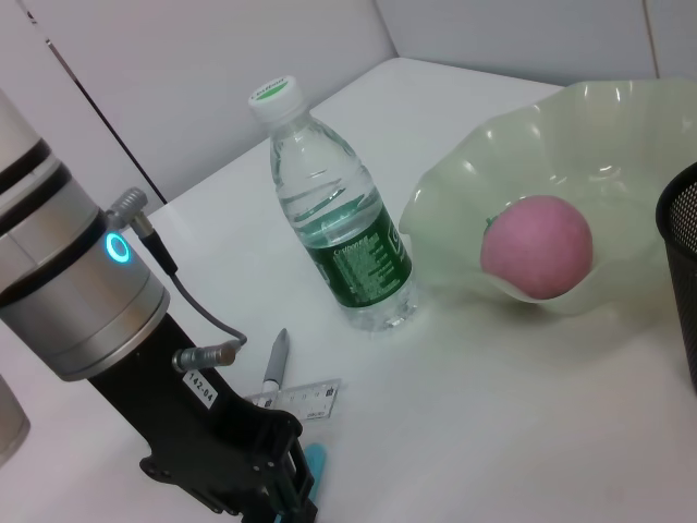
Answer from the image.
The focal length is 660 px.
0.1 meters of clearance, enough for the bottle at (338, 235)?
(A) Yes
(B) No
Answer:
(A)
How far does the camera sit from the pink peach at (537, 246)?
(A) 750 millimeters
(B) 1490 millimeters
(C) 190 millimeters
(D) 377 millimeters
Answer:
(D)
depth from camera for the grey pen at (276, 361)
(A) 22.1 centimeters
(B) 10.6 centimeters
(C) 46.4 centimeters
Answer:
(C)
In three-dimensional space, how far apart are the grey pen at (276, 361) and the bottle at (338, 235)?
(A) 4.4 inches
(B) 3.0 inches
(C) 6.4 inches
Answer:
(A)
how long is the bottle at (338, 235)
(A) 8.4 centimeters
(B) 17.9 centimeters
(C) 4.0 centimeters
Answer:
(B)
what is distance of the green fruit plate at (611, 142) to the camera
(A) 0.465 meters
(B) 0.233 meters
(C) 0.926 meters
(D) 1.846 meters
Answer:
(A)
